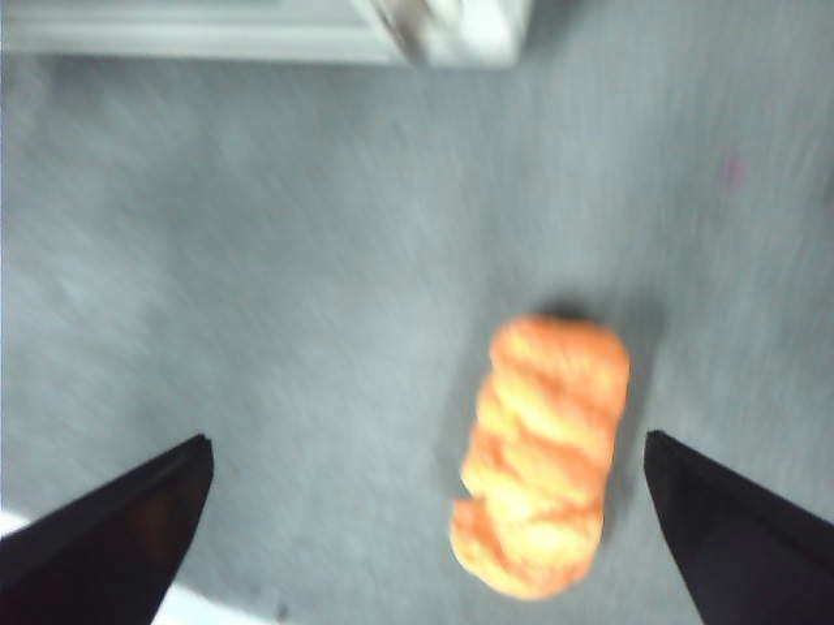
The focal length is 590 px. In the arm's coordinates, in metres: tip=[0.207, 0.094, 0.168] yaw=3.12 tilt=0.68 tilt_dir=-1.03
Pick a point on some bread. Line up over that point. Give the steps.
Bread: at (541, 456)
Going straight down, the gripper lands at: (544, 440)
Error right in the picture ~ -0.001 m
Error up in the picture ~ -0.006 m
Picture right, in the arm's axes = (cos(yaw), sin(yaw)) = (cos(3.12), sin(3.12)) = (-1.000, 0.022)
Picture up, in the arm's axes = (-sin(yaw), cos(yaw)) = (-0.022, -1.000)
Move = error right * picture right + error up * picture up = -0.001 * (-1.000, 0.022) + (-0.006) * (-0.022, -1.000) = (0.001, 0.006) m
Goal = tip + move = (0.207, 0.094) + (0.001, 0.006) = (0.208, 0.100) m
Distance to move = sqrt(0.001**2 + 0.006**2) = 0.006 m
Lined up before moving (within 0.02 m)? 0.006 < 0.02, so yes
